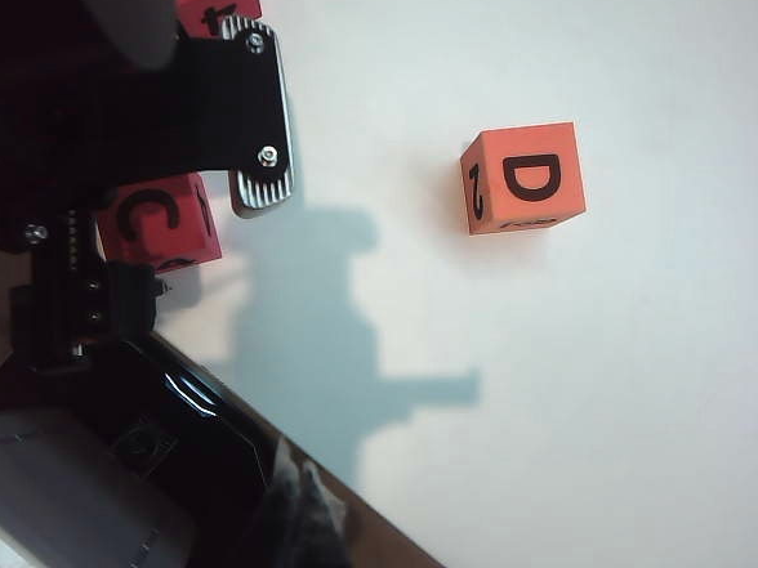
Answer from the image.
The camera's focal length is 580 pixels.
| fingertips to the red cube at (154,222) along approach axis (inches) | 8.1 |
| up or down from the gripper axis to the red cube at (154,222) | down |
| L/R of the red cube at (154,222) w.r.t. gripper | left |
